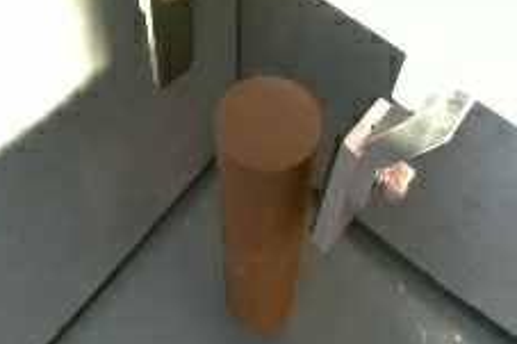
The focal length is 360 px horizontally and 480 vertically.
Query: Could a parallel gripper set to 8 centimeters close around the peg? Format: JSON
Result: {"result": true}
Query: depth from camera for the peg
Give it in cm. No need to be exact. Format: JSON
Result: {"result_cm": 13}
